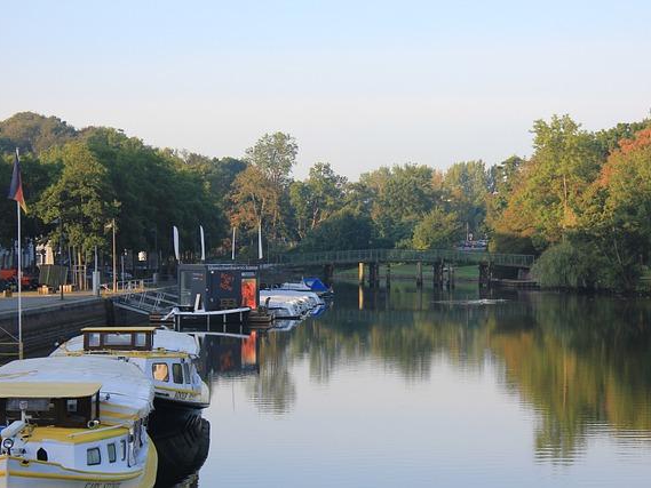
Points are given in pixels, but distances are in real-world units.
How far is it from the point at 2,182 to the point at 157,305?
14.4 meters

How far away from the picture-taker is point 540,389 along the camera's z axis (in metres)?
46.3

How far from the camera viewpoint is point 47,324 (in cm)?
5804

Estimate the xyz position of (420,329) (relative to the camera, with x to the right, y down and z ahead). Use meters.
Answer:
(5.65, 5.10, 72.06)

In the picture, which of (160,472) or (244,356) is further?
(244,356)

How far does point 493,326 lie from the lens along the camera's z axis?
7382cm

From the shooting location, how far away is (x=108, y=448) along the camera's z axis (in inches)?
872

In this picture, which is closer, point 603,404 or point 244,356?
point 603,404

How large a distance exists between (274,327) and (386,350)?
1515 centimetres

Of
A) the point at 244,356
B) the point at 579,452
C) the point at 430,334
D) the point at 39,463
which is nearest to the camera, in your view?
the point at 39,463

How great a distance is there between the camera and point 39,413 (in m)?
22.4

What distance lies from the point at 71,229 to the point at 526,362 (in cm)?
3669

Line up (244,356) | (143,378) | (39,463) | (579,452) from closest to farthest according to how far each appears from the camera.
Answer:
(39,463) → (143,378) → (579,452) → (244,356)

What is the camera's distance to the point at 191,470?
30870 millimetres

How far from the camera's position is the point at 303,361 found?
54.9m

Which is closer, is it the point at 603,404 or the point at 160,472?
the point at 160,472

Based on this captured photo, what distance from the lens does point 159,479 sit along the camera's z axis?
2913 cm

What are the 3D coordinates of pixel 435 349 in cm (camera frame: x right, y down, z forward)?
(549, 526, 6053)

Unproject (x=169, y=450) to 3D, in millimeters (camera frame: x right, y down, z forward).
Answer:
(-4007, 5334, 31284)

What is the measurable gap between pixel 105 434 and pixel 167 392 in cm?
920

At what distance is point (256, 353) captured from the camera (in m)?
58.1

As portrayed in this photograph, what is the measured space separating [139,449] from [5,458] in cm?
449

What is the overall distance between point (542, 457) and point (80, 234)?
52419mm
